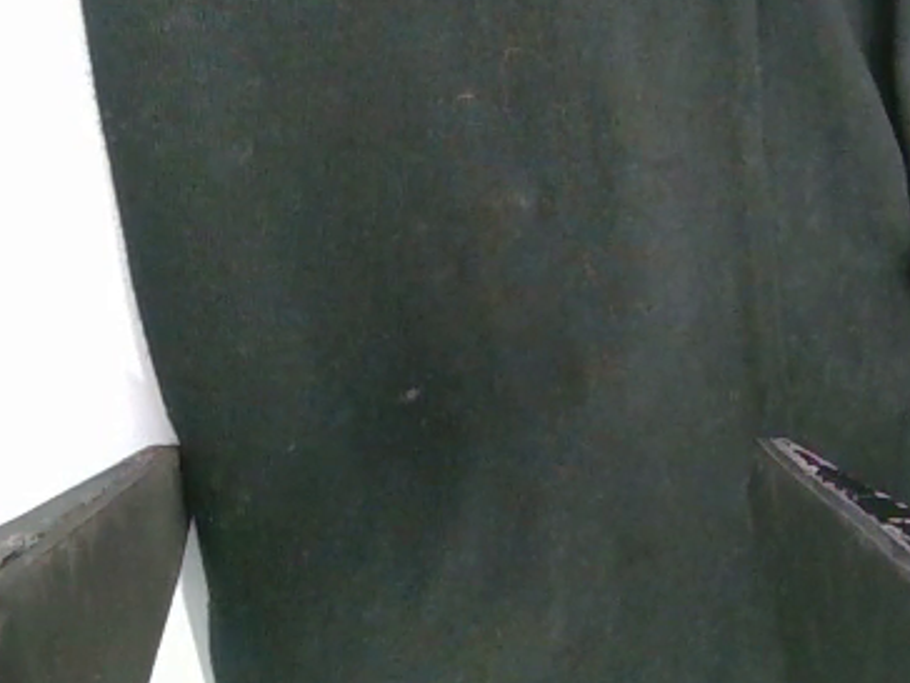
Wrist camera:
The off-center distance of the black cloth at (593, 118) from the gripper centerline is 25 mm right.
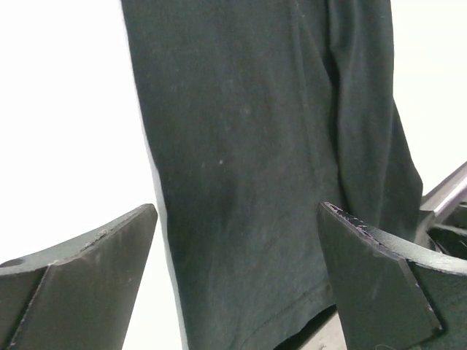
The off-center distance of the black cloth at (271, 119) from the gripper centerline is 30 mm right.
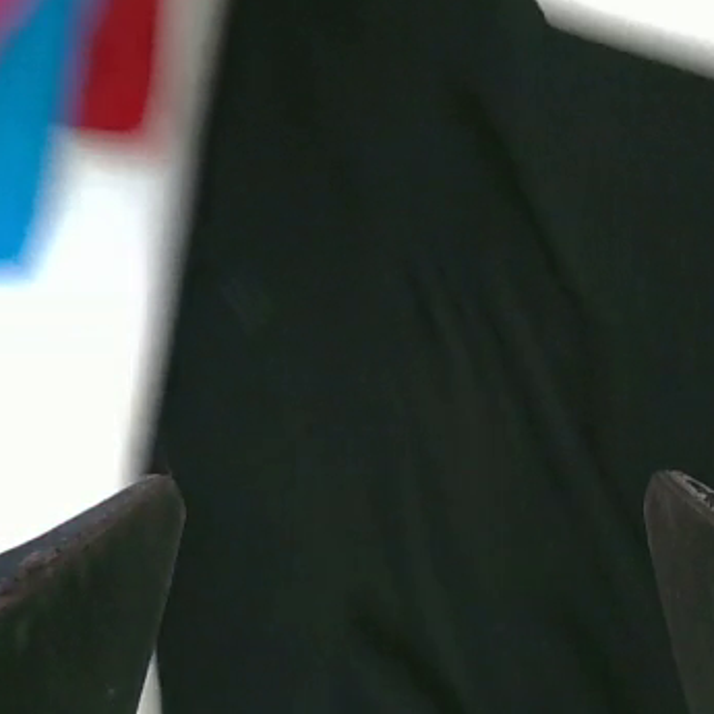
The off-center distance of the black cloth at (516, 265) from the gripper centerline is 42 mm right.
